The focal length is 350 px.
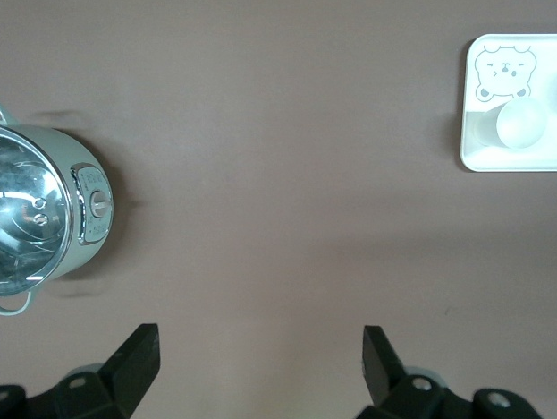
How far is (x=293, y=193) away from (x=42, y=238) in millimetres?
406

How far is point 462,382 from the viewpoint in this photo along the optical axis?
65.1cm

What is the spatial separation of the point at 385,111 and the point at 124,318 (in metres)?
0.593

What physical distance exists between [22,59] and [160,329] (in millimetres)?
513

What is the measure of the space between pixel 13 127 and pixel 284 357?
56.5 centimetres

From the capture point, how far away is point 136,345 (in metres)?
0.131

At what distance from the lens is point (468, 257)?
618mm

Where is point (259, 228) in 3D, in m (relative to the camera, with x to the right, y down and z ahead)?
(-0.033, 0.034, 0.611)

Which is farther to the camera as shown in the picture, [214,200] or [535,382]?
[535,382]

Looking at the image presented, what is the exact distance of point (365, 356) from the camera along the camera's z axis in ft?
0.484

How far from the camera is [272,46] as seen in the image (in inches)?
22.42

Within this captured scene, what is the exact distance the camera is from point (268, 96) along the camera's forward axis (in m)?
0.581

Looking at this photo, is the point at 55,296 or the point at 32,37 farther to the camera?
the point at 55,296

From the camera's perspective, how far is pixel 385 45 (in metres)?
0.569

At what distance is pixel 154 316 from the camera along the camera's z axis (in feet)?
2.082

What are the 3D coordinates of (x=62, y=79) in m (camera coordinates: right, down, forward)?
(-0.360, -0.216, 0.577)

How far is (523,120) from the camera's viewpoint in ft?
1.694

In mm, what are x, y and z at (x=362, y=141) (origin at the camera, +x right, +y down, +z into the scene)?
(143, -117, 590)

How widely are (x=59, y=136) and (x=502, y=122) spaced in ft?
2.218

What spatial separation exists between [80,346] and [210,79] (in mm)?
541

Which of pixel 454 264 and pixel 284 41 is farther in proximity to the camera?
pixel 454 264
